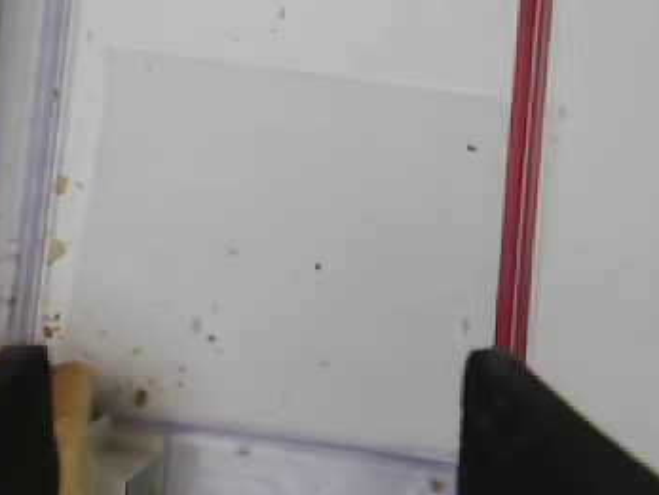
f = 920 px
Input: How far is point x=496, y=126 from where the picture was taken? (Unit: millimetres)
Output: 307 mm
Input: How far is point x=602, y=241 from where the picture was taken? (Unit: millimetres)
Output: 305 mm
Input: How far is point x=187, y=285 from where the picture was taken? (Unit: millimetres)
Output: 315 mm
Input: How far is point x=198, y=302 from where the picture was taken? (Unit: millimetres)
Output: 315 mm
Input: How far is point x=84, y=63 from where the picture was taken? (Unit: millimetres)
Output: 318 mm
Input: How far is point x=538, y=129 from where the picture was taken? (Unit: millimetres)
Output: 306 mm
